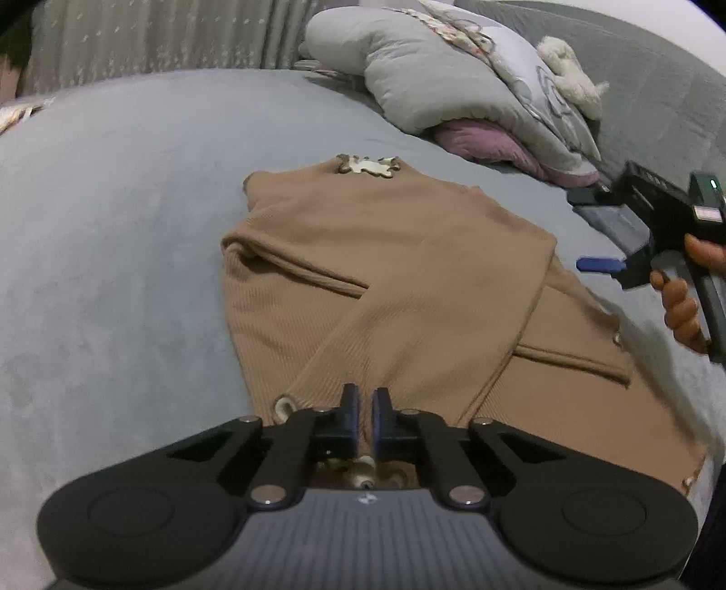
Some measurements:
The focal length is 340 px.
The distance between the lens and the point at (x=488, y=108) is 539 mm.
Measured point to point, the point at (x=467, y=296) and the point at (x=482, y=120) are 525 mm apart.
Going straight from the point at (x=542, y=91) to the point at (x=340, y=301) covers 717 mm.
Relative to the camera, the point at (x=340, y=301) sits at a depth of 217 mm.
